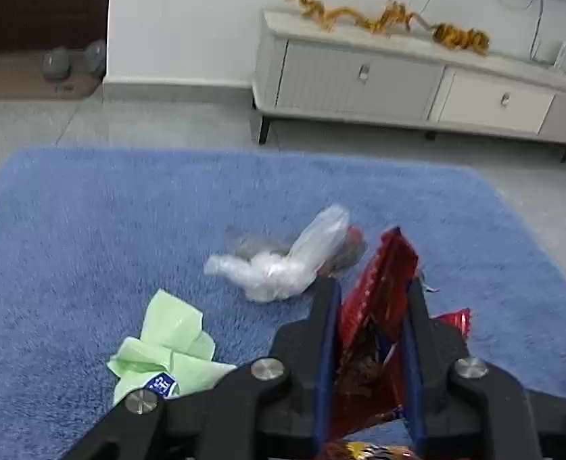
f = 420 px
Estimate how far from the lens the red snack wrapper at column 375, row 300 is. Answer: about 10.7 centimeters
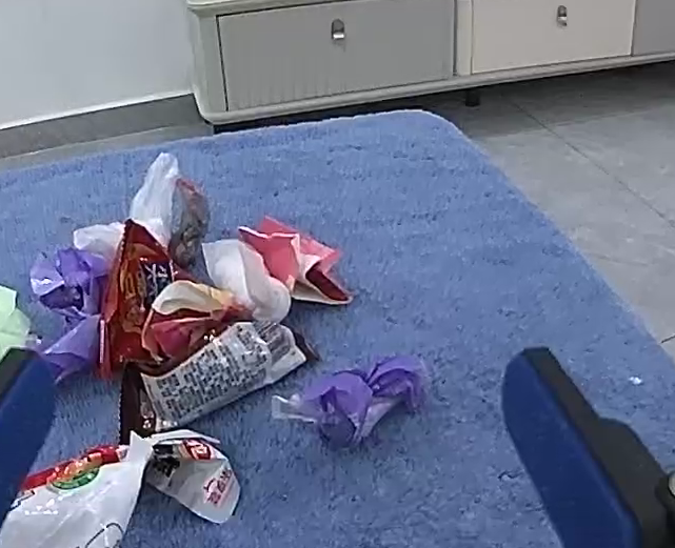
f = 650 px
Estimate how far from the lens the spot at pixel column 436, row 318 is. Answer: about 37.0 centimeters
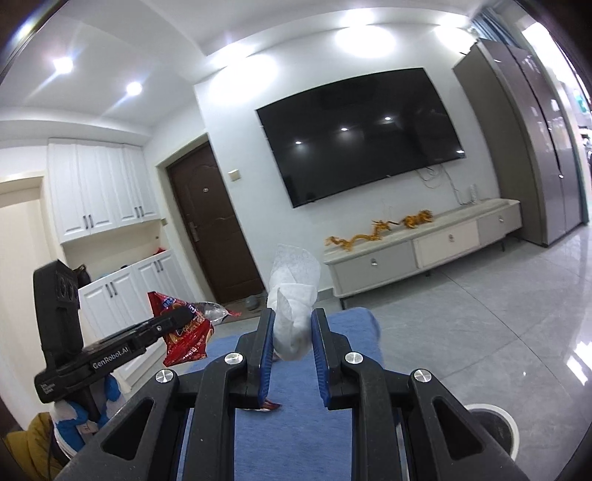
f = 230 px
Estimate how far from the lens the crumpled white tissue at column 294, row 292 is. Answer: about 13.2 centimeters
